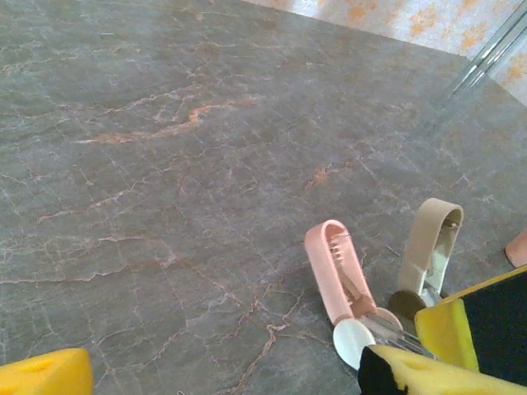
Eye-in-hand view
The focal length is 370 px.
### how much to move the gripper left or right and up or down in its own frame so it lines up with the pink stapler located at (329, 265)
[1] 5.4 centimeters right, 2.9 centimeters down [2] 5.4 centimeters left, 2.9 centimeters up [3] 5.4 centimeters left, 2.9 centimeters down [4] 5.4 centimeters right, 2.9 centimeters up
[1] 5.4 centimeters right, 2.9 centimeters down

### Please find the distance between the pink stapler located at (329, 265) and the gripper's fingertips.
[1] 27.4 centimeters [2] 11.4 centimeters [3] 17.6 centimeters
[2] 11.4 centimeters

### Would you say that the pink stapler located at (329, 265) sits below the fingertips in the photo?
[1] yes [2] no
[2] no

